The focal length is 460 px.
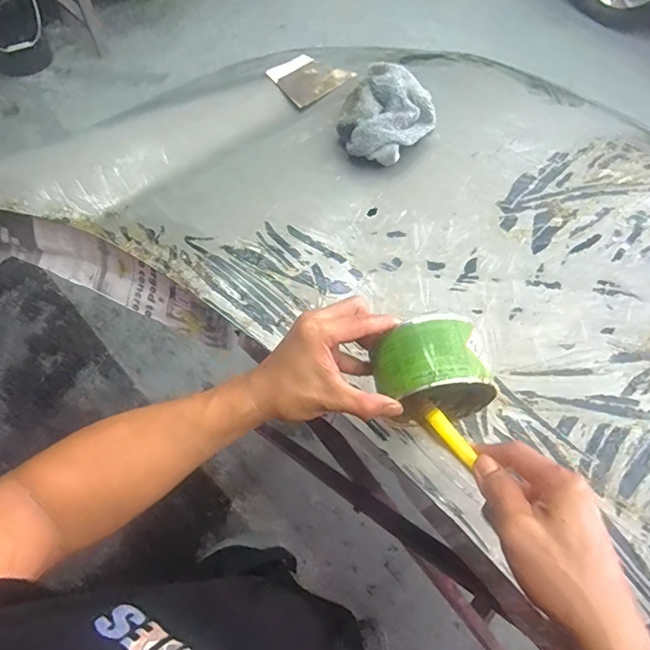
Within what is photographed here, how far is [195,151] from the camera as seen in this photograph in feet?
2.215

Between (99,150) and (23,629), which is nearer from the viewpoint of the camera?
(23,629)

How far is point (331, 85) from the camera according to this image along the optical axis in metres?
0.762

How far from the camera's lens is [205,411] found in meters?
0.380

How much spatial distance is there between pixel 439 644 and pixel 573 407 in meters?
1.022

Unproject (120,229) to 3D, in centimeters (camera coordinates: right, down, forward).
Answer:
(-27.4, -12.7, 61.7)

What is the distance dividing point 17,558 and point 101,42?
7.972ft

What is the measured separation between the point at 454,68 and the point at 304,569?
1251mm

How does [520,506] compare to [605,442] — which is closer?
[520,506]

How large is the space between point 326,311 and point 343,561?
109.6 centimetres

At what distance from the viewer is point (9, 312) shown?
156.6cm

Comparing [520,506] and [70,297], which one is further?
[70,297]

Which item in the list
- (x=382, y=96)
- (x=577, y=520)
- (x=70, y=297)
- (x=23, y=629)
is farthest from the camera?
(x=70, y=297)

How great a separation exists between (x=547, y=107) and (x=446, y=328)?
1.878 ft

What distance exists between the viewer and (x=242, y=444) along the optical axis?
137.2 centimetres

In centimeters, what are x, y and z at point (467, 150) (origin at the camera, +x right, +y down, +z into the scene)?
(20.9, -25.7, 67.7)

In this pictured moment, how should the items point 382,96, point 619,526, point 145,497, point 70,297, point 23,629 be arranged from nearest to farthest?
point 23,629
point 145,497
point 619,526
point 382,96
point 70,297

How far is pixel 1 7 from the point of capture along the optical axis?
1.773m

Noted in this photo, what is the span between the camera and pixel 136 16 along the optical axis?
7.393 ft

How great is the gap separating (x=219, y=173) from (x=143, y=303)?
0.215 metres

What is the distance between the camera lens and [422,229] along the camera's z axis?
609 millimetres

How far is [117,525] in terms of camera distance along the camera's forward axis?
1.237 feet

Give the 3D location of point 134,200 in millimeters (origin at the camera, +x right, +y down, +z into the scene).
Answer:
(-264, -172, 638)
